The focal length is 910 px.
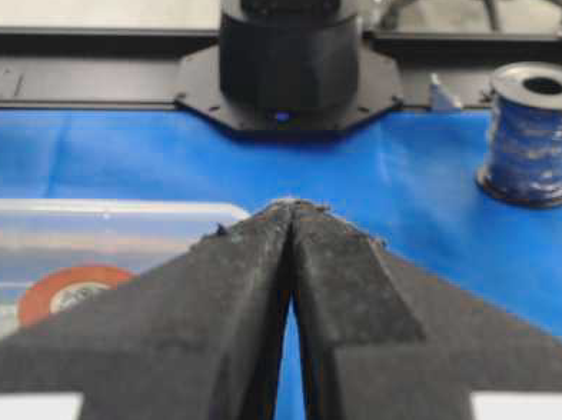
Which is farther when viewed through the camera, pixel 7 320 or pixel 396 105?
pixel 396 105

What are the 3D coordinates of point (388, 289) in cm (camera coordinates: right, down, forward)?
(1.3, 1.0, 11.1)

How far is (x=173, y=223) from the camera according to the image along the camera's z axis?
52.3 cm

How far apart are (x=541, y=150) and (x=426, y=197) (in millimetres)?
83

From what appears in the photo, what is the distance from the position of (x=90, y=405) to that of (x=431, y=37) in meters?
0.792

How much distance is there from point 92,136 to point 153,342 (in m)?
0.624

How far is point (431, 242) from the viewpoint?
0.576m

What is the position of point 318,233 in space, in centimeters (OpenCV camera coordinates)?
(0.6, 0.4, 13.9)

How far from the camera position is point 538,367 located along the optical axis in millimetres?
88

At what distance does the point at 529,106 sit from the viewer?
56.7 cm

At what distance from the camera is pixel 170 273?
4.68 inches

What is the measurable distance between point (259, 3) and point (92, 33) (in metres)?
0.240

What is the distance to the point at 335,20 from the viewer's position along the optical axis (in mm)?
672

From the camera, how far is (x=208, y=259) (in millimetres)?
125

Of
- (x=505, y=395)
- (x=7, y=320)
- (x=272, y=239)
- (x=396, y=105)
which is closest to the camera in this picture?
(x=505, y=395)

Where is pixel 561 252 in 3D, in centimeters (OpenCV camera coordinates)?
(17.6, 2.7, 57.1)

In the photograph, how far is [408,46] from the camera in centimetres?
84.4

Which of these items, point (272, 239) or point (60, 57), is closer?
point (272, 239)

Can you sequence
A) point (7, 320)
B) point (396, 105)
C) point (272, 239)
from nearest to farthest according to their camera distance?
point (272, 239), point (7, 320), point (396, 105)

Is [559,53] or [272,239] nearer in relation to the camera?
[272,239]

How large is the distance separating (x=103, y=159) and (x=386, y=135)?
0.214 meters

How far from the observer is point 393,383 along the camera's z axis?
89 mm
